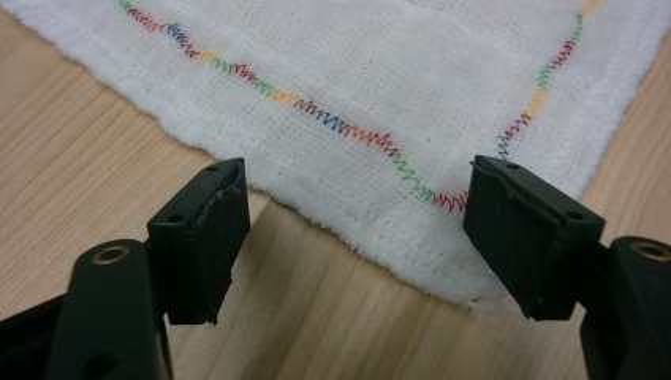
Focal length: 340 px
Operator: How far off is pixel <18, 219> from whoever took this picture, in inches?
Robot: about 4.3 in
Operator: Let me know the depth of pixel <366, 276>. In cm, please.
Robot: about 10.0 cm
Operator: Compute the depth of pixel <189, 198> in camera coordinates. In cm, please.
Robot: about 7.4 cm
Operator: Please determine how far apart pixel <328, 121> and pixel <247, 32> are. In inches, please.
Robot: about 2.0 in
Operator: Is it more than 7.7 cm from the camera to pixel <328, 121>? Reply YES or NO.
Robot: YES
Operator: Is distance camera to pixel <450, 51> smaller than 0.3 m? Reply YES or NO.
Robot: YES
